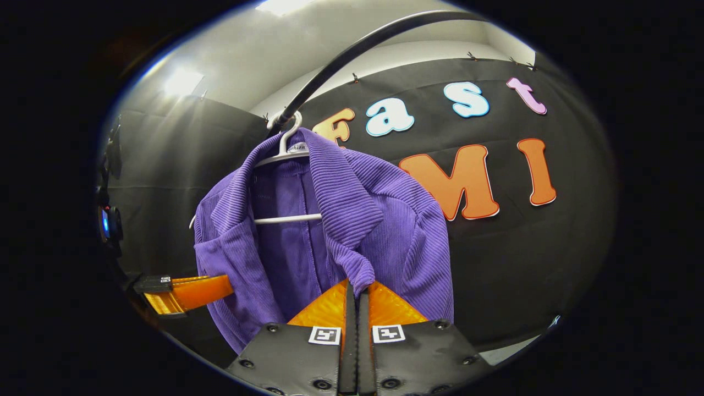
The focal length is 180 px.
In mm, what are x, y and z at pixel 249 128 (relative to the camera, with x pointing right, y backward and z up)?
(-672, -911, 546)

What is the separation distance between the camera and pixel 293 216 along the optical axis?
8.85 inches

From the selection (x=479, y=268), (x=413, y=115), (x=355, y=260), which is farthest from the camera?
(x=413, y=115)

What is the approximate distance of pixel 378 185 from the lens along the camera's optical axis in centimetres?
21.4

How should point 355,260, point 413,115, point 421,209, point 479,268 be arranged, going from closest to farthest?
point 355,260, point 421,209, point 479,268, point 413,115

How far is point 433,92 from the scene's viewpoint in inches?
26.84

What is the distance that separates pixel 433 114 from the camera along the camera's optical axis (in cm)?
67.8

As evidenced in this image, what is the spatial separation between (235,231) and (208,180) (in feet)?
2.672

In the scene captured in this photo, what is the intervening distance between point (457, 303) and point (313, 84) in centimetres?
93.9

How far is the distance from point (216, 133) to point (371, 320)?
46.35 inches

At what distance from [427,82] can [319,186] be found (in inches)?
39.91

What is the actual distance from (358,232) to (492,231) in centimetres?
64.6

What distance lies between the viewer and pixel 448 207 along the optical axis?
0.620m

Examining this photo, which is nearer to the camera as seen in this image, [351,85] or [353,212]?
[353,212]

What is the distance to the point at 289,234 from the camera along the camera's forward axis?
9.13 inches

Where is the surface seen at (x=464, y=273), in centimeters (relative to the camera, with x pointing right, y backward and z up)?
(45.1, -56.0, -32.8)

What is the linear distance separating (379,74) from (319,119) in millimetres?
548

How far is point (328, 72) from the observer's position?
16.1 centimetres

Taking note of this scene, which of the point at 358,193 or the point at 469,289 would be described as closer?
the point at 358,193

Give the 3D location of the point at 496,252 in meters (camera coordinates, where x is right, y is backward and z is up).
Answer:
(0.558, -0.493, -0.220)

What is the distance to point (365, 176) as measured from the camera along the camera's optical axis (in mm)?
213

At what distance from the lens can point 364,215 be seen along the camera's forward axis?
16.3 centimetres

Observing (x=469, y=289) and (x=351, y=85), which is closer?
(x=469, y=289)
